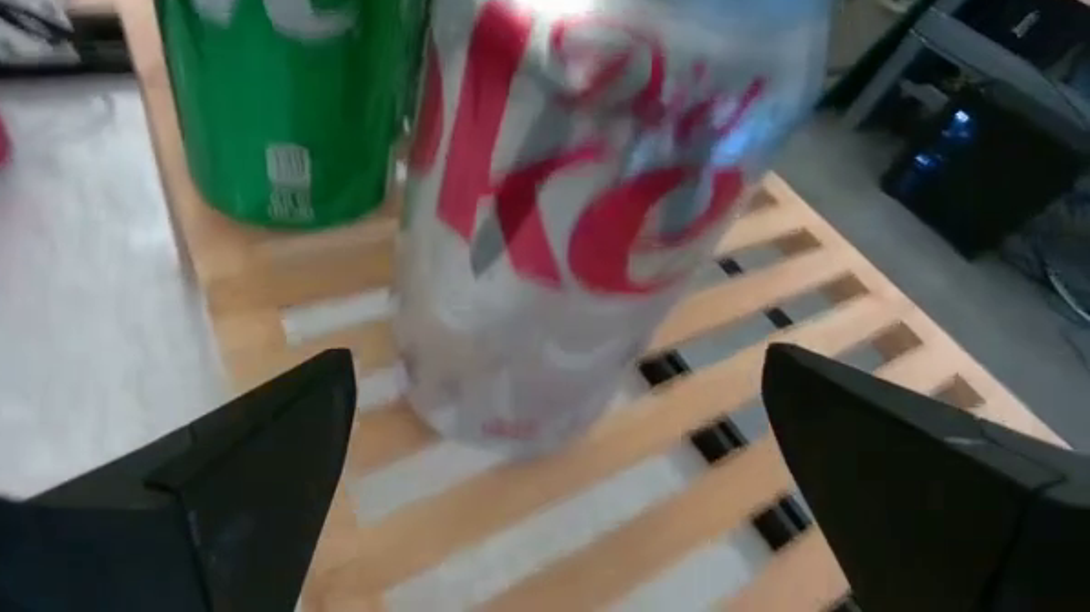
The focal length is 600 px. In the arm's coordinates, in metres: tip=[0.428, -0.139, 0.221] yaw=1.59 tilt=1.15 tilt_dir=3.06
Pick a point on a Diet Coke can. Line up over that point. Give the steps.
Diet Coke can: at (625, 66)
Going straight down, the gripper lands at: (493, 509)
Offset right in the picture ≈ -0.007 m (measured parallel to the ground, though from here the point appears right of the landing spot)
Offset up in the picture ≈ 0.013 m
Picture right, in the arm's axes = (cos(yaw), sin(yaw)) = (cos(1.59), sin(1.59)) = (-0.019, 1.000)
Picture up, in the arm's axes = (-sin(yaw), cos(yaw)) = (-1.000, -0.019)
Move = offset right × picture right + offset up × picture up = -0.007 × (-0.019, 1.000) + 0.013 × (-1.000, -0.019) = (-0.013, -0.007) m
Goal = tip + move = (0.428, -0.139) + (-0.013, -0.007) = (0.415, -0.146) m
Length of the move = √((-0.013)² + (-0.007)²) = 0.015 m
Already lined up (within 0.02 m)? 0.015 < 0.02, so yes
